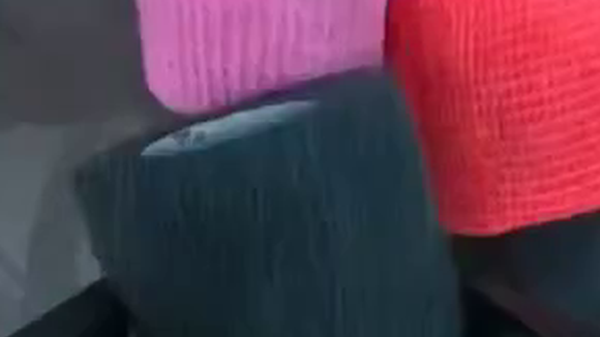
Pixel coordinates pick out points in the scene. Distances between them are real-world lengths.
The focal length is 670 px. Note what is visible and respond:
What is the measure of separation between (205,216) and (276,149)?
0.041ft

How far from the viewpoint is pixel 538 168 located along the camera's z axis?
11.6cm

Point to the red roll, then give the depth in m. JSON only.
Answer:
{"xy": [520, 71], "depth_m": 0.113}

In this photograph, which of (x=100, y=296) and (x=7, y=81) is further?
(x=7, y=81)

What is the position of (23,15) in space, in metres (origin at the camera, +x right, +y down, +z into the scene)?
(-0.062, -0.034, 0.147)

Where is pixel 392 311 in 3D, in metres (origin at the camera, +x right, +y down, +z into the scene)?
(0.012, 0.019, 0.089)

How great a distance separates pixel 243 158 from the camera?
8.6 centimetres

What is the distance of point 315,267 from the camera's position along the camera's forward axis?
87mm

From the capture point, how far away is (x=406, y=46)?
0.116m

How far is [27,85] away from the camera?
15.2 centimetres

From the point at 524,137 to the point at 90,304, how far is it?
0.245 ft

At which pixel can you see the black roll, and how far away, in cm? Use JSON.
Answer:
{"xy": [282, 300], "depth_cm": 8.7}

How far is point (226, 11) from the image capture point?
0.323ft

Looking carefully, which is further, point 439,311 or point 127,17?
point 127,17

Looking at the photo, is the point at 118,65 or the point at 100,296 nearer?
the point at 100,296

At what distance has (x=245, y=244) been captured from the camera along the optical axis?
0.086 meters

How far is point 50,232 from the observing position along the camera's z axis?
166 millimetres

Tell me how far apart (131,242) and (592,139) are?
77 mm
